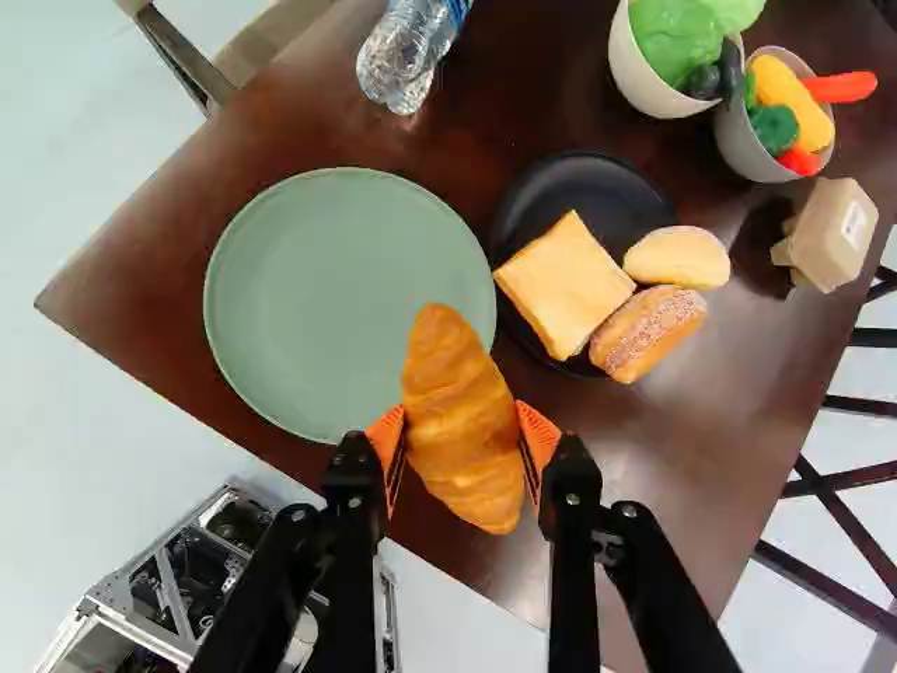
After swapping the positions of the croissant and the sugared bun in an editor, which side of the sugared bun is the croissant on, left or right?
[A] right
[B] left
[A] right

If you kept only the pixel columns with index below width / 2, would the black plate @ column 614, row 199 still be visible?
[A] no
[B] yes
[A] no

If this photo were flipped top-to-bottom, would the sugared bun appear to the left or right of the croissant?
[A] right
[B] left
[A] right

Suppose a depth sensor's output is colored so far things are bright and near things are dark. Which of the croissant or the sugared bun shows up brighter?
[A] the sugared bun
[B] the croissant
[A] the sugared bun

If you covered the half of the photo that doesn't show the black plate @ column 614, row 199, which half would stay visible, right or left?
[A] left
[B] right
[B] right

